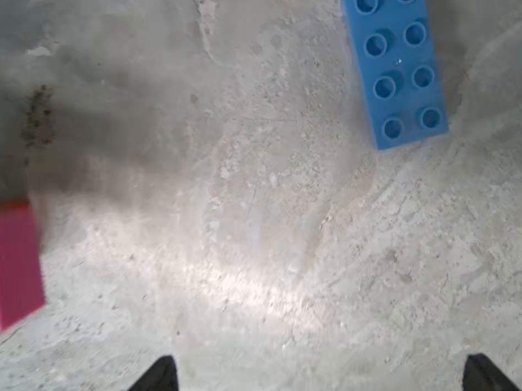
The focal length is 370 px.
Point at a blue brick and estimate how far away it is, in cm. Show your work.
Pixel: (396, 57)
Edge pixels: (358, 68), (433, 51)
Apparent span = √((433 − 358)² + (68 − 51)²) = 77 px
Real span ≈ 3.1 cm
Distance from the camera = focal length × real span ÷ apparent span = 370 × 3.1 ÷ 77 = 14.9 cm
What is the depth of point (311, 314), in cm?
18.9
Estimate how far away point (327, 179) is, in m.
0.177
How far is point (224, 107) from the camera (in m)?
0.173
